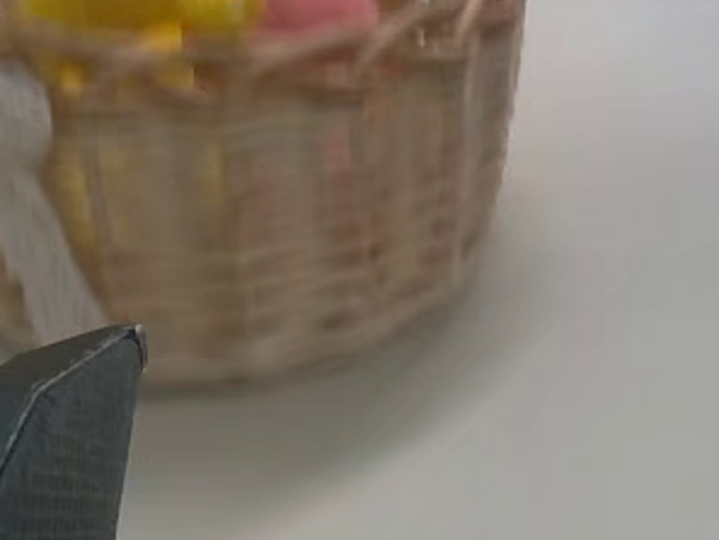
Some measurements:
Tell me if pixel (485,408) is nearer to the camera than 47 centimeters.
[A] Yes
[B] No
[A] Yes
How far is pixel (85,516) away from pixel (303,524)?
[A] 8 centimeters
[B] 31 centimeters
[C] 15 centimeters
[C] 15 centimeters
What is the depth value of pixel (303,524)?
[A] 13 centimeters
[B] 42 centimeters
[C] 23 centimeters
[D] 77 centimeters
[C] 23 centimeters
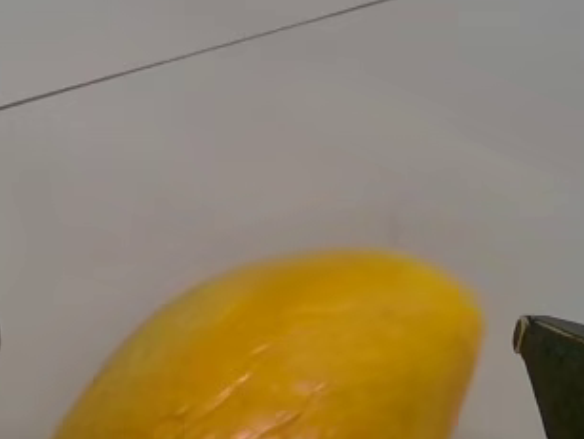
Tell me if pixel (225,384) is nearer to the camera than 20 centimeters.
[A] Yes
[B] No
[A] Yes
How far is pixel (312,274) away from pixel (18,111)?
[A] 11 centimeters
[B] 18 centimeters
[A] 11 centimeters
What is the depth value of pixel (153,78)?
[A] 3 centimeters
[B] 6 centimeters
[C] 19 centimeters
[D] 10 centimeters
[C] 19 centimeters
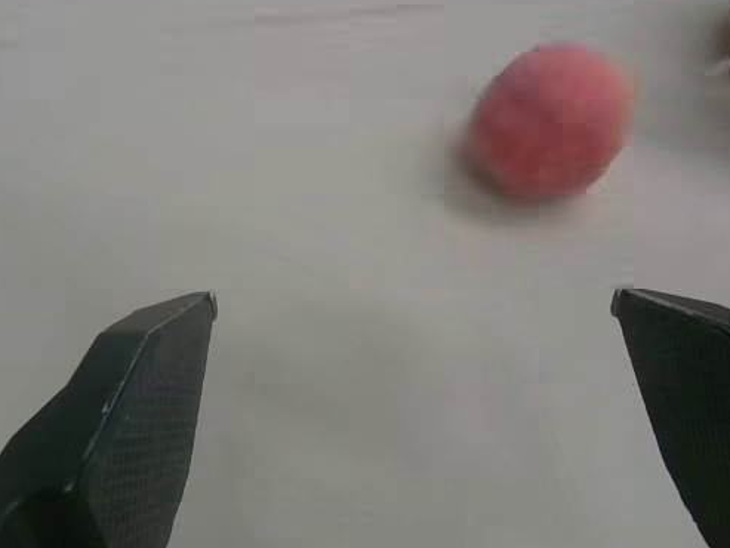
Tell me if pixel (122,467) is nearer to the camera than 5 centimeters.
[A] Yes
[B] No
[B] No
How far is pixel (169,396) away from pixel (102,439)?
2 centimeters.
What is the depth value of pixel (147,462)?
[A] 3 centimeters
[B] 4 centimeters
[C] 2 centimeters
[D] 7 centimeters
[D] 7 centimeters
